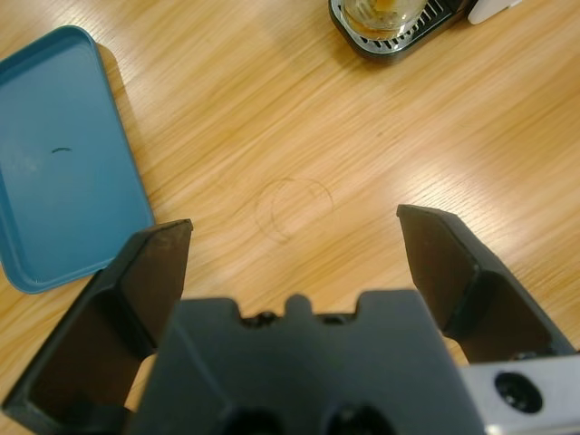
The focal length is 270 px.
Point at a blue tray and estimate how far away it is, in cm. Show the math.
Location: (73, 198)
Edges: (15, 53), (89, 274)
Size in the image = √((89 - 15)² + (274 - 53)²) = 233 px
True size ≈ 23.4 cm
Distance = focal length · true size / size in the image = 270 · 23.4 / 233 = 27.1 cm
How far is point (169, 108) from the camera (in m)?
0.250
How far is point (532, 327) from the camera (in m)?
0.060
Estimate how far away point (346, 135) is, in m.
0.236
